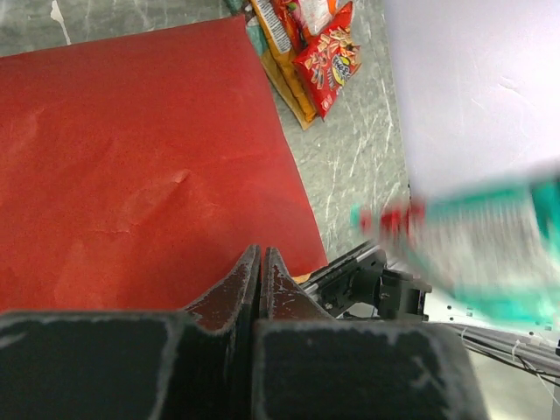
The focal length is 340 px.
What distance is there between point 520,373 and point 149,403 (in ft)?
3.199

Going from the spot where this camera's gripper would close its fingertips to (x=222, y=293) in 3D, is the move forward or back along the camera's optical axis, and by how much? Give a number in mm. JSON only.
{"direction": "back", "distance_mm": 58}

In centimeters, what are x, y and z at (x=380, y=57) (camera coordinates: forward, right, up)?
(69.7, 20.7, 31.8)

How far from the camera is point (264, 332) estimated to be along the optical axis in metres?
0.033

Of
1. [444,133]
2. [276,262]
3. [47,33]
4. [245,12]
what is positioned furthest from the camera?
[444,133]

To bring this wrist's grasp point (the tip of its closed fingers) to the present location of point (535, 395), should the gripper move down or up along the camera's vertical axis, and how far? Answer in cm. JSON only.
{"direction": "down", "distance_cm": 38.5}

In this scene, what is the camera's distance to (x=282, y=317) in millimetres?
75

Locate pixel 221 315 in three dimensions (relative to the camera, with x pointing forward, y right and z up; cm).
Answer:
(7.7, -1.3, -2.3)

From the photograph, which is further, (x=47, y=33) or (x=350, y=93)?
(x=350, y=93)

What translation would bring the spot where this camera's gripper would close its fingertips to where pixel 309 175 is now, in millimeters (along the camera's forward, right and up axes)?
(437, 50, 82)

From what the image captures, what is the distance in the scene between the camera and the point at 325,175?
2.005 feet

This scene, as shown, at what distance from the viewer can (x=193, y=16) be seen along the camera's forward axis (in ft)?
1.468

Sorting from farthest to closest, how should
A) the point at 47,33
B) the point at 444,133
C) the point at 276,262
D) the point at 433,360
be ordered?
the point at 444,133
the point at 47,33
the point at 276,262
the point at 433,360

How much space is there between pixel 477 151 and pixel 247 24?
519mm

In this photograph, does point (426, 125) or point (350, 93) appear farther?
point (426, 125)

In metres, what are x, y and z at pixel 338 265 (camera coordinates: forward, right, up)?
(0.636, 0.110, -0.099)

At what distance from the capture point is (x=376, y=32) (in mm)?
688

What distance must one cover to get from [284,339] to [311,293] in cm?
58.4

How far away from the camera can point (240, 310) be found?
0.264ft

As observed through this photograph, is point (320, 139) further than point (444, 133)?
No

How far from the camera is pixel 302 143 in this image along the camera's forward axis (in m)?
0.573

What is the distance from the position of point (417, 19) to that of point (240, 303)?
0.793 meters

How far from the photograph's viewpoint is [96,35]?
378 mm

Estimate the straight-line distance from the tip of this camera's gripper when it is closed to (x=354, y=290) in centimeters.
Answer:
51.1

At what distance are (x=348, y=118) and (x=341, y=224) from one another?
19.9cm

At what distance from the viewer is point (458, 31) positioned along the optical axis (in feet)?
2.123

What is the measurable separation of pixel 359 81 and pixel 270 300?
2.144 ft
